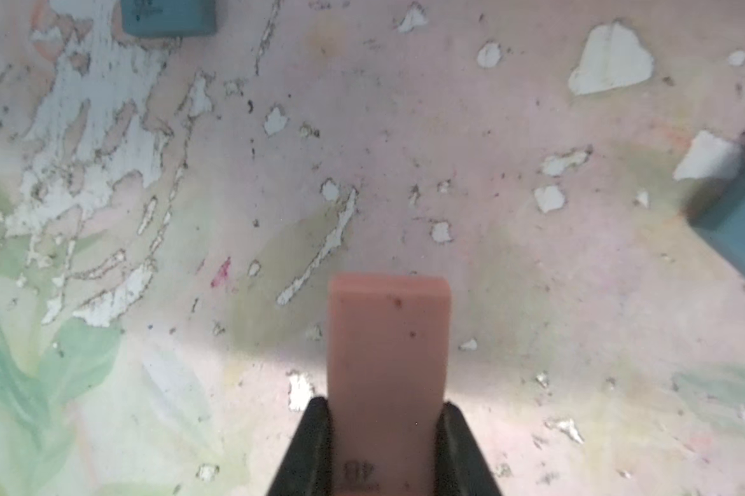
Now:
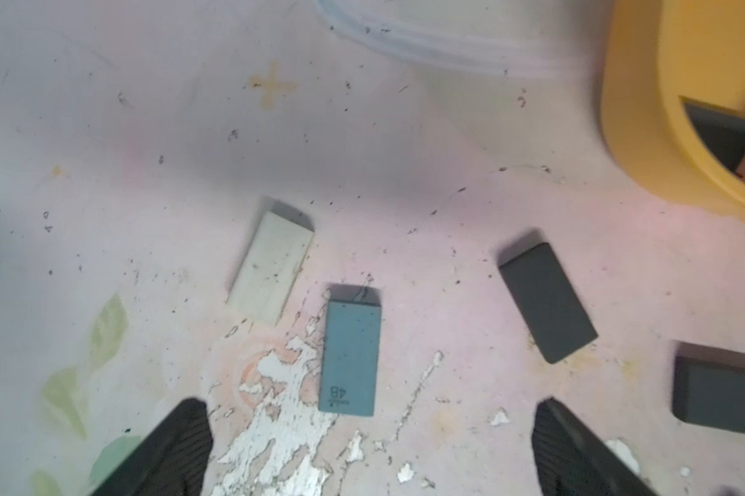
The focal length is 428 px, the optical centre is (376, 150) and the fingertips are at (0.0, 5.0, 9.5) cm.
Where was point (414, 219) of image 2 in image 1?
out of view
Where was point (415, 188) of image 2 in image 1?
out of view
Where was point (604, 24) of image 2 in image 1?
out of view
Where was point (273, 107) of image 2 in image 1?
out of view
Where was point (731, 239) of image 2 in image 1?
out of view
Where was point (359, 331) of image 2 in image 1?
out of view
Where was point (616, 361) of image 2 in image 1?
out of view
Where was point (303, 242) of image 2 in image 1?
out of view
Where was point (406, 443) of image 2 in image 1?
[271, 79]
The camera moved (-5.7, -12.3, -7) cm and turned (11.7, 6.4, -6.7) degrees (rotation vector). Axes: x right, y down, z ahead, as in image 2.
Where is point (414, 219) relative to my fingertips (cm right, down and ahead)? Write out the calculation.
Match in image 1: out of view, so can't triangulate
Estimated depth ≈ 20.7 cm
Right of the camera ≈ 1.8 cm
Down from the camera ≈ 3.1 cm
From the fingertips = (right, down, depth) − fingertips = (1.8, 3.1, 20.7) − (0.0, 5.0, 9.5) = (1.8, -1.9, 11.2) cm
Would the fingertips close on that exact spot? no
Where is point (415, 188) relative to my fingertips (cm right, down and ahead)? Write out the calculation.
Match in image 1: out of view, so can't triangulate
Estimated depth ≈ 20.8 cm
Right of the camera = (x − centre x) × depth ÷ focal length = (415 − 376) × 20.8 ÷ 428 = 1.9 cm
Down from the camera = (y − centre y) × depth ÷ focal length = (188 − 150) × 20.8 ÷ 428 = 1.8 cm
From the fingertips = (right, down, depth) − fingertips = (1.9, 1.8, 20.8) − (0.0, 5.0, 9.5) = (1.9, -3.2, 11.3) cm
Would the fingertips close on that exact spot? no
